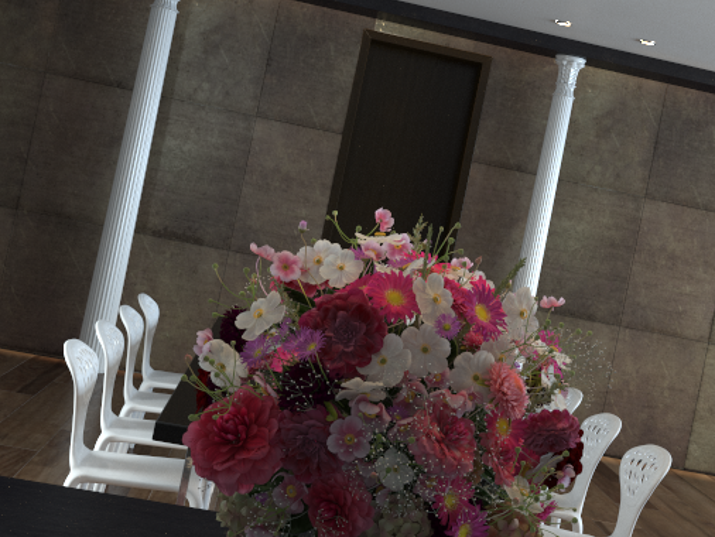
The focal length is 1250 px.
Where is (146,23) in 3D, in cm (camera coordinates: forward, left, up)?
(919, 153, 178)

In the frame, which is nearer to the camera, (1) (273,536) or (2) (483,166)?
(1) (273,536)

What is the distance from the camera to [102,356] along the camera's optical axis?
900 cm

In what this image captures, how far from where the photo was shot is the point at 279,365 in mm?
1680

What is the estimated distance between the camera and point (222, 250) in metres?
9.31

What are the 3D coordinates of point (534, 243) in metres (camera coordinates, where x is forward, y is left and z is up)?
(9.12, -1.30, 0.18)

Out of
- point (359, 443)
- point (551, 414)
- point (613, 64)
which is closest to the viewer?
point (359, 443)

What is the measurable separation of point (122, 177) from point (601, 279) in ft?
11.9

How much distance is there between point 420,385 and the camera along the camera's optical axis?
5.17ft

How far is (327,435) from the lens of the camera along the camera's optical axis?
4.99 ft

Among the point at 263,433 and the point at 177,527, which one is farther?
the point at 177,527

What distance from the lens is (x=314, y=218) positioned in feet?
30.6

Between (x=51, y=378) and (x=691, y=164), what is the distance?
4911mm

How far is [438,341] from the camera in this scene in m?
1.57

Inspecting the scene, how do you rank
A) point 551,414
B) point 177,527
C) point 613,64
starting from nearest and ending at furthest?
point 551,414 < point 177,527 < point 613,64

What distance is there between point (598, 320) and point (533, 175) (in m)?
1.21

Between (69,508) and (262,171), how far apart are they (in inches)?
291

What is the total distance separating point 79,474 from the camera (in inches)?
169

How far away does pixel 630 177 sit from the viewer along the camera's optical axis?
9.44 metres

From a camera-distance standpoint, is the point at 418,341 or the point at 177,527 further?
the point at 177,527

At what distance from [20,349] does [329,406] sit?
26.6ft

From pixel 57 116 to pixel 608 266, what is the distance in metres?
4.22

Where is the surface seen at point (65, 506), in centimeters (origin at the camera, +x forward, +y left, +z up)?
(200, 45, -36)
